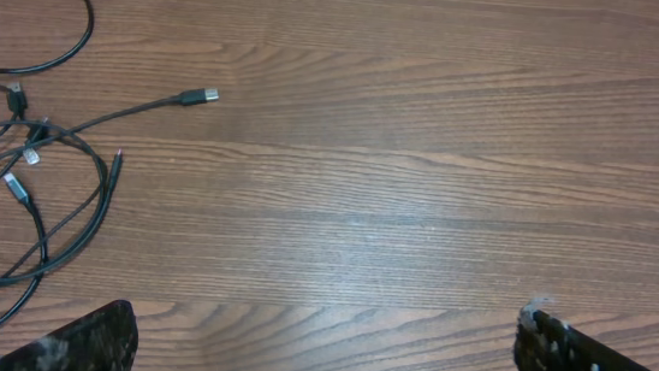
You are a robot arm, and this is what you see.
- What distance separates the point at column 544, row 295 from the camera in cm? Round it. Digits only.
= 39
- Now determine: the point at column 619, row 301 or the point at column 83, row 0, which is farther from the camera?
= point at column 83, row 0
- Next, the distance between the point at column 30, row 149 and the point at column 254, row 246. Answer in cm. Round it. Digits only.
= 24
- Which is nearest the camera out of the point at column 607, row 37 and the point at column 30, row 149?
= point at column 30, row 149
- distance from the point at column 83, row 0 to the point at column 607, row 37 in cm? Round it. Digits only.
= 65
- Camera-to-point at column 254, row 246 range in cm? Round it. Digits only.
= 38
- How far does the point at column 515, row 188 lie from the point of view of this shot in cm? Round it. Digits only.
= 42
